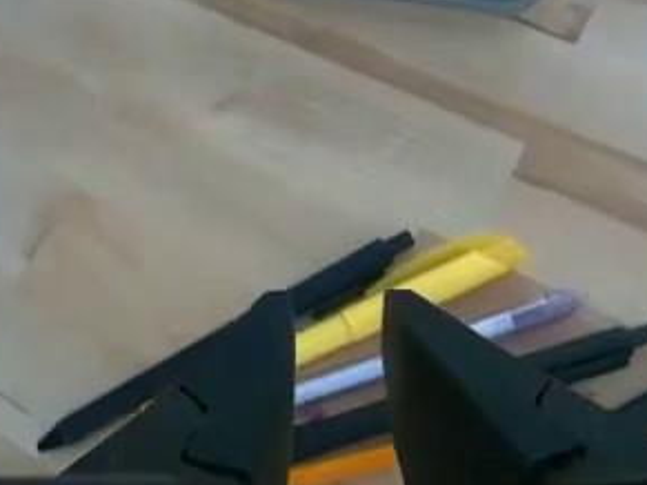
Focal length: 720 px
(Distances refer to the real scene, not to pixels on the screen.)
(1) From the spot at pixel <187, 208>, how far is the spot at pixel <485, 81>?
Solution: 11.9 centimetres
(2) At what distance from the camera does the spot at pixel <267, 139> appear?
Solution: 27.0 centimetres
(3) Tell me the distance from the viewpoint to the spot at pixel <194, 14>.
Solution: 28.8 centimetres
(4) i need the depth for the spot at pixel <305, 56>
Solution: 27.7 centimetres
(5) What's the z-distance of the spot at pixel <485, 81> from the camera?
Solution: 26.7 centimetres
